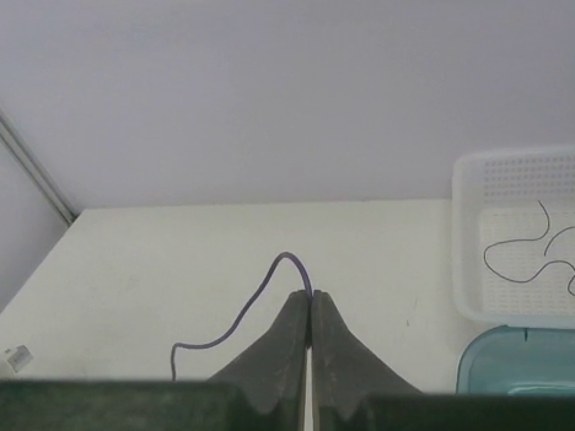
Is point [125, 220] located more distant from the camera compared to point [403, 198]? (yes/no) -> Yes
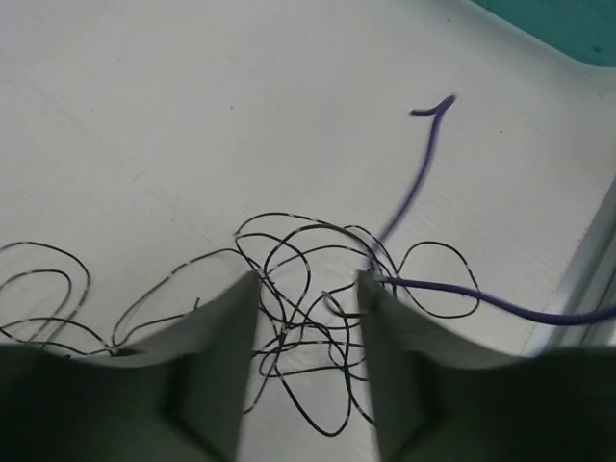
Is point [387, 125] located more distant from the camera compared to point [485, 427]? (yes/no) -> Yes
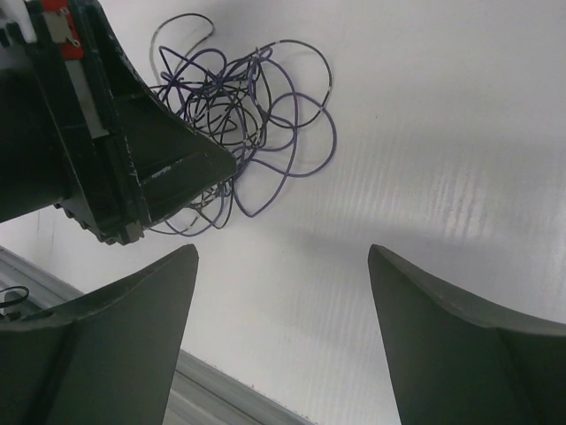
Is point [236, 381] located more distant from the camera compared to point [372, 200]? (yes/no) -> Yes
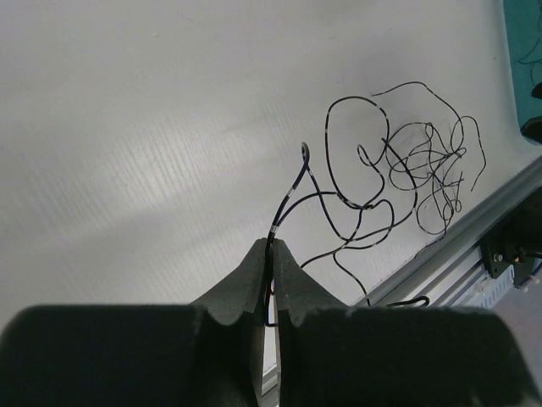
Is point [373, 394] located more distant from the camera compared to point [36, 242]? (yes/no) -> No
